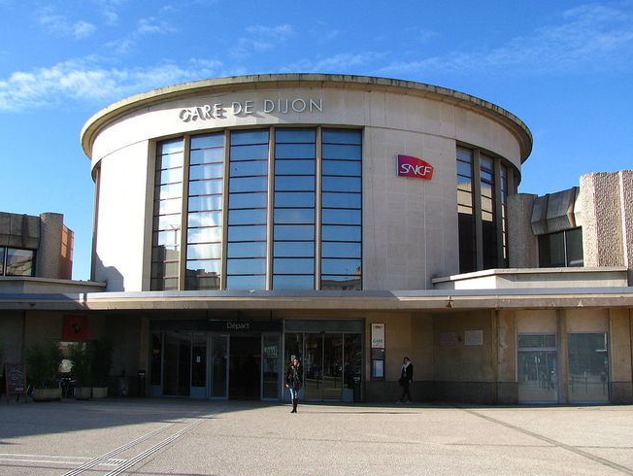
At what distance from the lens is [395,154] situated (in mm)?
28044

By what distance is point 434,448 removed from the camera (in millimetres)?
13369

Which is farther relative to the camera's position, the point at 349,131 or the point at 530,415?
the point at 349,131

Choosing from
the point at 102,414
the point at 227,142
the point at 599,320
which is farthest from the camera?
the point at 227,142

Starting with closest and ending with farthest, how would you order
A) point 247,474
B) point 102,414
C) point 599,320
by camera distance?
point 247,474 < point 102,414 < point 599,320

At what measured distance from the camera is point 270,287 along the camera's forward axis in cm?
2713

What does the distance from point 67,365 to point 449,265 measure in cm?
1500

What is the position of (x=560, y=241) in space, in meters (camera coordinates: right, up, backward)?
(9.18, -0.13, -27.36)

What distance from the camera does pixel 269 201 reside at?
2750 cm

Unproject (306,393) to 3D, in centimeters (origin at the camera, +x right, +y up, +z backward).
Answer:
(-37, -564, -2624)

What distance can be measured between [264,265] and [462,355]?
7942 mm

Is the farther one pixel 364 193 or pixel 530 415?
pixel 364 193

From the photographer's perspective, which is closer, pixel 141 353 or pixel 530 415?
pixel 530 415

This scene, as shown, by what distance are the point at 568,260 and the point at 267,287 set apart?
36.7ft

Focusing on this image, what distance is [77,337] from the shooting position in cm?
2880

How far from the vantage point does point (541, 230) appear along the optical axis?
91.6ft

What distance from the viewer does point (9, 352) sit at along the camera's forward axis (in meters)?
27.7

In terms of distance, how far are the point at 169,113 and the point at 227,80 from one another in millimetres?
3077

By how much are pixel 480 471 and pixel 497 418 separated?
8.72 meters

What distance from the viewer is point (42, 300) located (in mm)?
26161

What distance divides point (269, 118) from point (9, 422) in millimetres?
15182

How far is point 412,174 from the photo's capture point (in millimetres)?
27947

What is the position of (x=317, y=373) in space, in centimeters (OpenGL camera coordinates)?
(5, -491, -2629)
